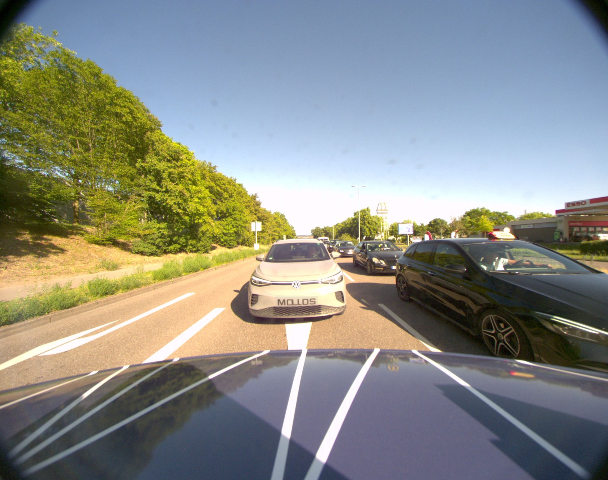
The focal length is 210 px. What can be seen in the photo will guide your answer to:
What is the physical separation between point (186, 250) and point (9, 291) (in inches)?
497

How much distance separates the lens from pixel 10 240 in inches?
384

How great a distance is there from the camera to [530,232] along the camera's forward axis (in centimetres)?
3973

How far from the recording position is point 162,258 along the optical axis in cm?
1565

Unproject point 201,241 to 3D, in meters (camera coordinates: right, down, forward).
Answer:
(-9.73, -0.04, 20.09)

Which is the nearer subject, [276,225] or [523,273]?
[523,273]

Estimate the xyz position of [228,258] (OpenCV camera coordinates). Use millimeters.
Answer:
(-5674, 1191, 15797)

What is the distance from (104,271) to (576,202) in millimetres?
48181

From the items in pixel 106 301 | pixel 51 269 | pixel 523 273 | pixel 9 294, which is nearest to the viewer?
pixel 523 273

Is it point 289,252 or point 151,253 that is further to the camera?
point 151,253

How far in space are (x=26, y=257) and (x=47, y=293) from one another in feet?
19.3

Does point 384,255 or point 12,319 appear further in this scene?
point 384,255

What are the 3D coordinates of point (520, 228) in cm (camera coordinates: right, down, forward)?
(4196, -268, 4170)

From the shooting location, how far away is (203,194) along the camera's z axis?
1709 cm

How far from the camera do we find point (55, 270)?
359 inches

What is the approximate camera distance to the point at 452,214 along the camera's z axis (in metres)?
38.7

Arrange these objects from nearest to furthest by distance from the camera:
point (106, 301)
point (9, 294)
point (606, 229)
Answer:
point (106, 301) → point (9, 294) → point (606, 229)

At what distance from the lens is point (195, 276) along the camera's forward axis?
10.6m

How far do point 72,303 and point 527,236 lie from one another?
190 feet

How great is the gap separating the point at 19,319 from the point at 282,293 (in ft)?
17.3

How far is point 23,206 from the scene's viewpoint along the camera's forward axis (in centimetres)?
987

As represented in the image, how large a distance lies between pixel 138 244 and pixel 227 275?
784 cm

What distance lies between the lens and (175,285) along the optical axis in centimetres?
885
